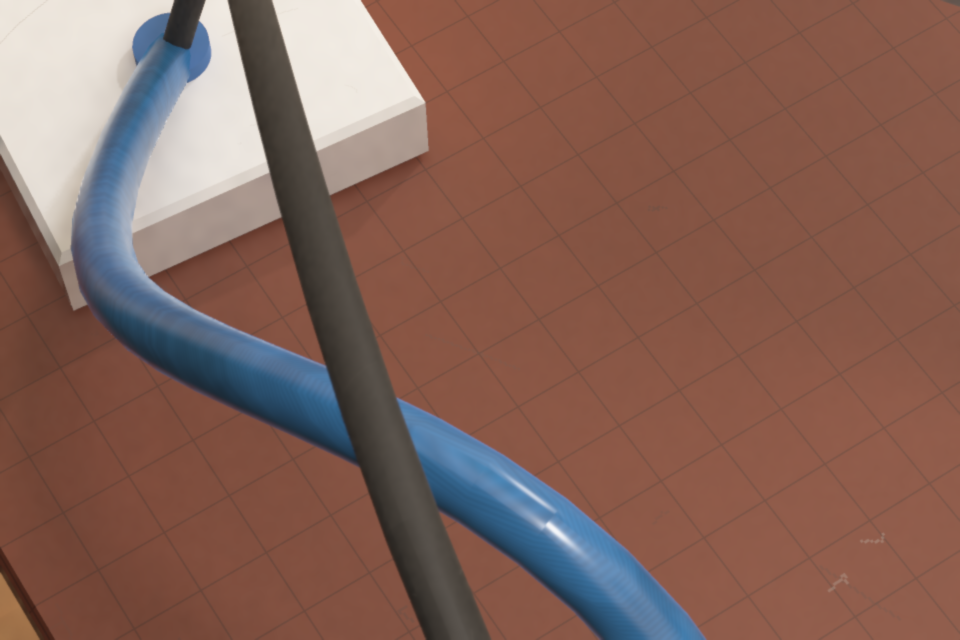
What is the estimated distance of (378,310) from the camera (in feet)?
1.986

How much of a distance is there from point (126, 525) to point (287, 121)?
0.245m

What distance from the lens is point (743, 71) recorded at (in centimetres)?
64.0

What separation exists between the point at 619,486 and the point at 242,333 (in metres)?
0.185

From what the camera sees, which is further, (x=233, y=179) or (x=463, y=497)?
(x=233, y=179)

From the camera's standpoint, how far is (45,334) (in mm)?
604

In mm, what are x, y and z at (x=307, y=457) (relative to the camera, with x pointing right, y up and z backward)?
(-42, -34, -585)

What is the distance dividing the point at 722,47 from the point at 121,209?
0.653ft

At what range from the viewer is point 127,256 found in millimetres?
476

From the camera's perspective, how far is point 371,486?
0.300 meters

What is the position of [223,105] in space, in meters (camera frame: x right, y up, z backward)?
(-0.065, 0.054, -0.606)

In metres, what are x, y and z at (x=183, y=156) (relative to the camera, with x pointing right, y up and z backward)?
(-0.074, 0.041, -0.599)

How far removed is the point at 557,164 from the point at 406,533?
34.0 cm

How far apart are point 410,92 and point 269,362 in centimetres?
21.6

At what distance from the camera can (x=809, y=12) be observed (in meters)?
0.649

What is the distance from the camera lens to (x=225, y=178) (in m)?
0.595

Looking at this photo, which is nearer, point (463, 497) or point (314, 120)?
point (463, 497)

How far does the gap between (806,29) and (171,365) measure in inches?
11.00

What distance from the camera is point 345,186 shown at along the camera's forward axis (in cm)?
62.1

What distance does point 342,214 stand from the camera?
620 mm

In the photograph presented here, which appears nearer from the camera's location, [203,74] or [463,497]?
[463,497]
